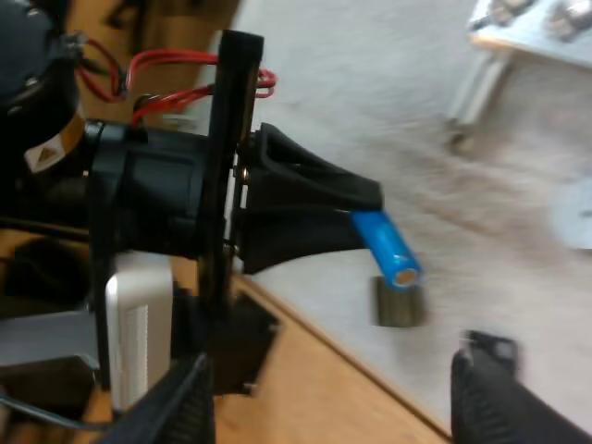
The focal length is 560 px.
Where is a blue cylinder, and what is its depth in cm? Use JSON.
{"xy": [395, 259], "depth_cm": 27.9}
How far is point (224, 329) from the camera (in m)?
0.558
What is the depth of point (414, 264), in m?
0.285
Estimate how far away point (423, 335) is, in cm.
48.2
